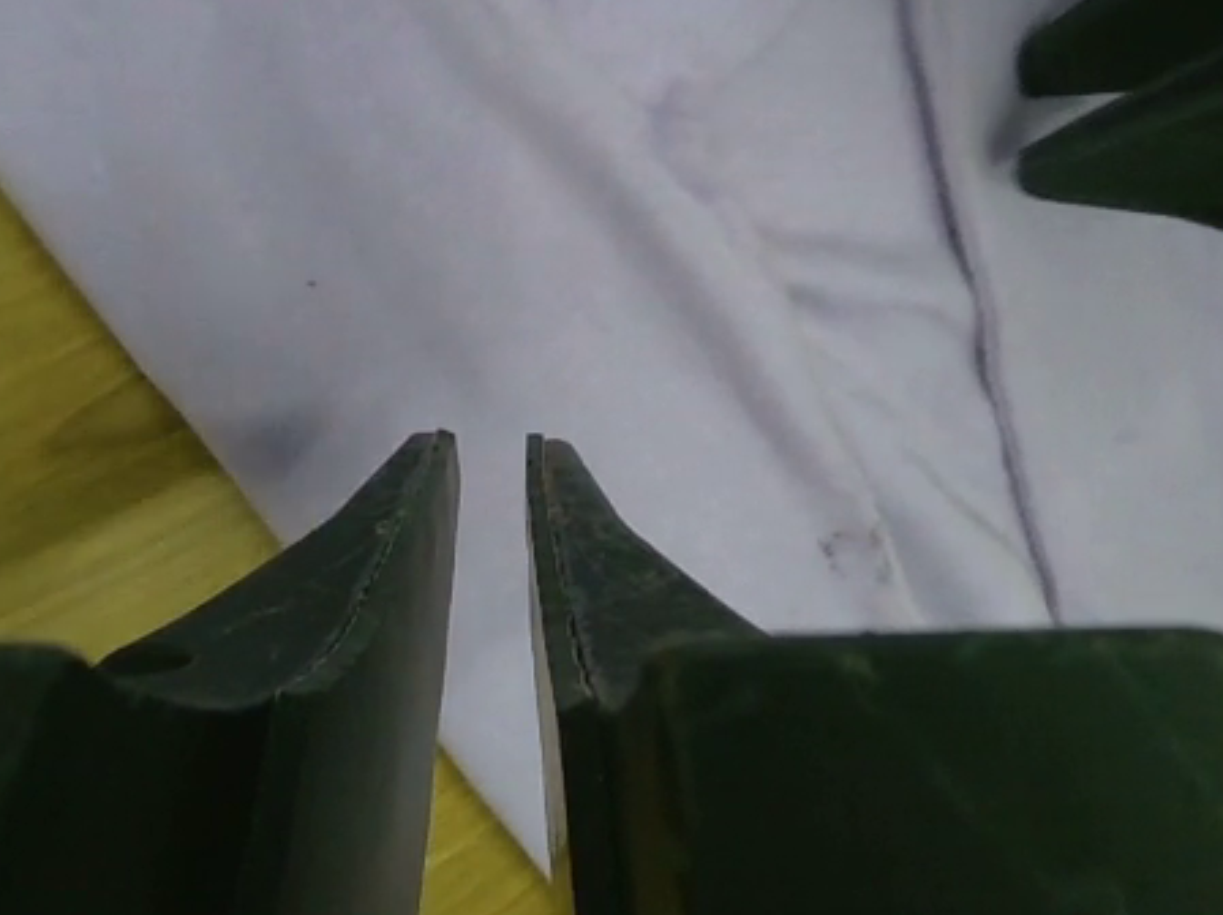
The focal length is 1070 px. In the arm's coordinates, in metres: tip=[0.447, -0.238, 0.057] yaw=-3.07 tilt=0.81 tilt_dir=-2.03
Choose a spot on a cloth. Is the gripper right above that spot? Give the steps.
Cloth: at (497, 58)
Where the gripper would land: (397, 396)
Offset right in the image ≈ 0.018 m
Offset up in the image ≈ 0.055 m
Image right, in the arm's axes = (cos(yaw), sin(yaw)) = (cos(-3.07), sin(-3.07)) = (-0.997, -0.072)
Image up, in the arm's axes = (-sin(yaw), cos(yaw)) = (0.072, -0.997)
Move = offset right × image right + offset up × image up = 0.018 × (-0.997, -0.072) + 0.055 × (0.072, -0.997) = (-0.014, -0.056) m
New position = tip + move = (0.447, -0.238) + (-0.014, -0.056) = (0.433, -0.294) m
Length of the move = √((-0.014)² + (-0.056)²) = 0.058 m
Lined up (within 0.02 m)? 0.058 ≥ 0.02, so no
